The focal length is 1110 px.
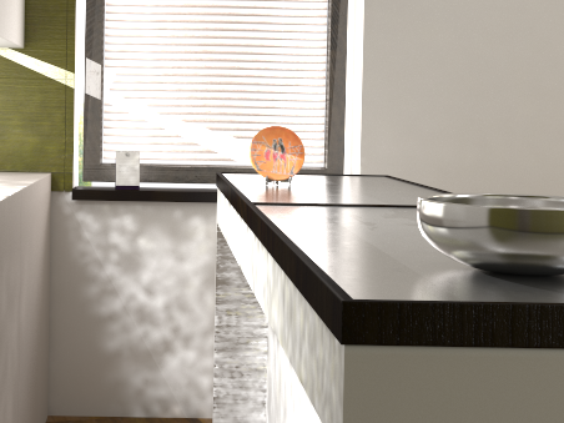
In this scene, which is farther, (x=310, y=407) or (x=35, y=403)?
(x=35, y=403)

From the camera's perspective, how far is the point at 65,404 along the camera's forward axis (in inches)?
193

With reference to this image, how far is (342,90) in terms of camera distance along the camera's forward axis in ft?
16.7

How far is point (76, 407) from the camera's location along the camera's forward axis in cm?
492

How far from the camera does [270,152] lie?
3.61m

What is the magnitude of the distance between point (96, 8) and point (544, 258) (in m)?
3.69

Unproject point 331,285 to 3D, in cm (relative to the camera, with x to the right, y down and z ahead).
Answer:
(6, 10, 148)

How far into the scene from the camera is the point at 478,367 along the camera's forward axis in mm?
1381

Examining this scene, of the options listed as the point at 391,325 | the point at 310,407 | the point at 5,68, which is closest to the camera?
the point at 391,325

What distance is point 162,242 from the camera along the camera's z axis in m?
4.90

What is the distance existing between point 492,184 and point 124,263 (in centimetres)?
164

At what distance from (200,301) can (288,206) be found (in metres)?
2.23

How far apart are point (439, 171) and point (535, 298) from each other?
347cm

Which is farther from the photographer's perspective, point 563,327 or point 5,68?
point 5,68

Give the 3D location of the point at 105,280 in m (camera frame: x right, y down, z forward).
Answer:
(-0.78, 0.31, 4.88)

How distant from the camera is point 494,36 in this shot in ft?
16.0

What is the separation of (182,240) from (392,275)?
11.0 feet

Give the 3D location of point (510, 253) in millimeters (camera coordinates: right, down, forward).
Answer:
(315, 57, 1580)

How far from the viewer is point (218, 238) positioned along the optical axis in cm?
426

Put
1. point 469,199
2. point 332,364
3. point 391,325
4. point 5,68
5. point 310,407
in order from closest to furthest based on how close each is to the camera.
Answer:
point 391,325 < point 332,364 < point 469,199 < point 310,407 < point 5,68

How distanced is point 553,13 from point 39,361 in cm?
264

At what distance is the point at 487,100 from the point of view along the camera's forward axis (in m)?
4.89

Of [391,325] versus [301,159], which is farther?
[301,159]
